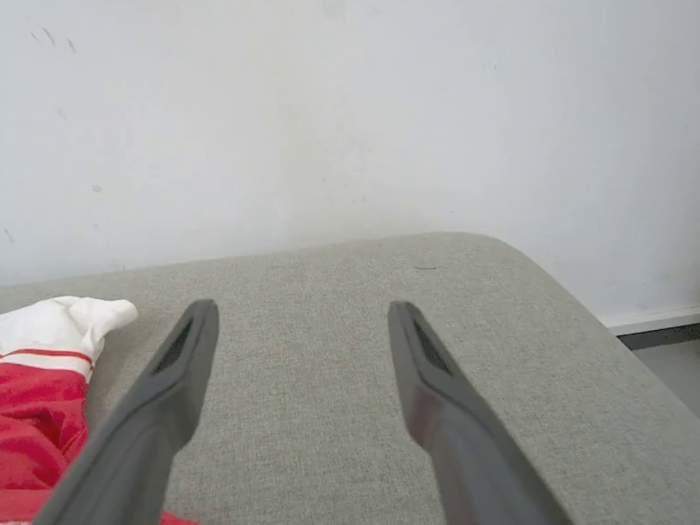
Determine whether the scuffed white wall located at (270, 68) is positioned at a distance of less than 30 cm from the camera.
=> No.
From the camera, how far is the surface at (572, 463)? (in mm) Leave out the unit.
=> 253
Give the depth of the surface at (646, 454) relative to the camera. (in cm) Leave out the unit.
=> 26.2
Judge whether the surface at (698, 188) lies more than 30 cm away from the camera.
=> Yes.
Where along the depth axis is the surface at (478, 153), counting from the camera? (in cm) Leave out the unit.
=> 55.4
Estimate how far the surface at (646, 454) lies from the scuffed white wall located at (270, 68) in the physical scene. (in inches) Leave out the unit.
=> 17.2
